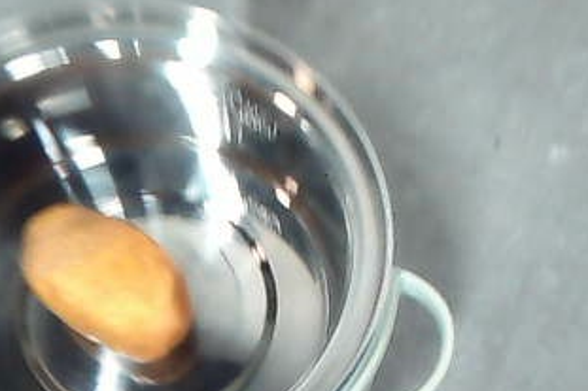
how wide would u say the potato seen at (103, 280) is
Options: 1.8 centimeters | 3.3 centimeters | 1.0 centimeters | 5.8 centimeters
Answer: 5.8 centimeters
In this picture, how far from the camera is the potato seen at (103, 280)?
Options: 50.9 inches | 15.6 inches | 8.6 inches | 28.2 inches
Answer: 15.6 inches
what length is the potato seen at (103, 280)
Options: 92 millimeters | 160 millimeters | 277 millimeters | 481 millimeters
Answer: 92 millimeters
